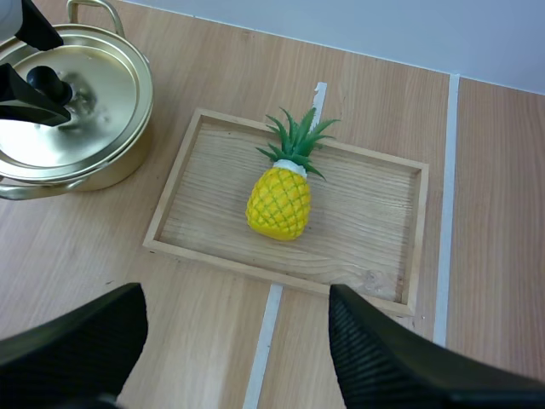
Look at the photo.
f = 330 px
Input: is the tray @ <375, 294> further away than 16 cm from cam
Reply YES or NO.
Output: YES
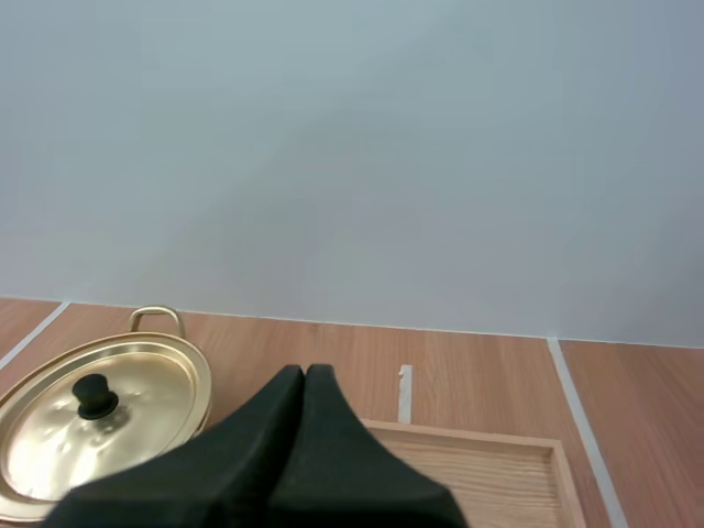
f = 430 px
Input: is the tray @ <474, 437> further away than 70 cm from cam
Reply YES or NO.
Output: NO
